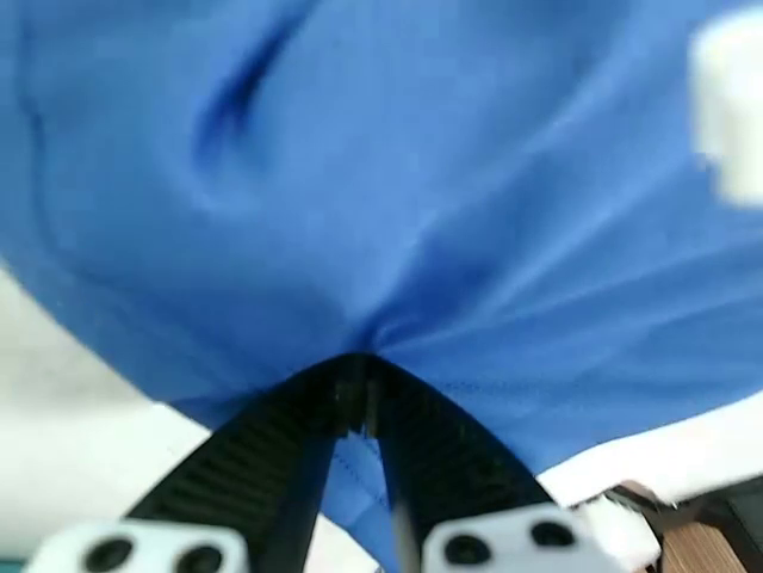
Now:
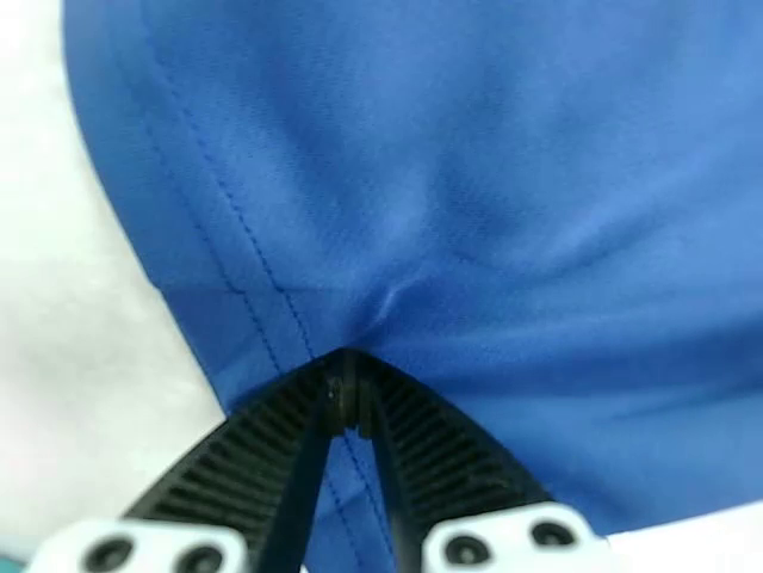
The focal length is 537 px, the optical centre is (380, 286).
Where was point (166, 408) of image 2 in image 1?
[22, 418]
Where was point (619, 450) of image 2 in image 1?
[541, 357]
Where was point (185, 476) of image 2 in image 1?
on the gripper
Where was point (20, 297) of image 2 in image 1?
out of view
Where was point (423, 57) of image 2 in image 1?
out of view
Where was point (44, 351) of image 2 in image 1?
out of view
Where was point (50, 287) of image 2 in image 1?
out of view
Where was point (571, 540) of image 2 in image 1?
on the gripper
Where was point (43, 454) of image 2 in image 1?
out of view
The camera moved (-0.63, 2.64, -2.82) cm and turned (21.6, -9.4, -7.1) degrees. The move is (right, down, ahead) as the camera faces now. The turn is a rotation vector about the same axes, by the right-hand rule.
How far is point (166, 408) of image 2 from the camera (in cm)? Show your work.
Match in image 1: (22, 418)
Lens distortion: small
Without the rotation = (22, 418) rotated by (-21.6, 9.4, 7.1) degrees = (67, 592)
Parallax in y = 592 - 408 = 184 px
Pixels from centre = 592 - 286 = 306 px
Depth = (focal length · move down - pixels from centre · move ahead) / parallax = (537 · 2.64 - 306 · (-2.82)) / 184 = (1417.68 - (-862.92)) / 184 = 2280.6 / 184 = 12.4 cm
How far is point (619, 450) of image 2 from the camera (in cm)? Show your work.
Match in image 1: (541, 357)
Lens distortion: small
Without the rotation = (541, 357) rotated by (-21.6, 9.4, 7.1) degrees = (650, 631)
Parallax in y = 631 - 450 = 181 px
Pixels from centre = 631 - 286 = 345 px
Depth = (focal length · move down - pixels from centre · move ahead) / parallax = (537 · 2.64 - 345 · (-2.82)) / 181 = (1417.68 - (-972.9)) / 181 = 2390.58 / 181 = 13.2 cm
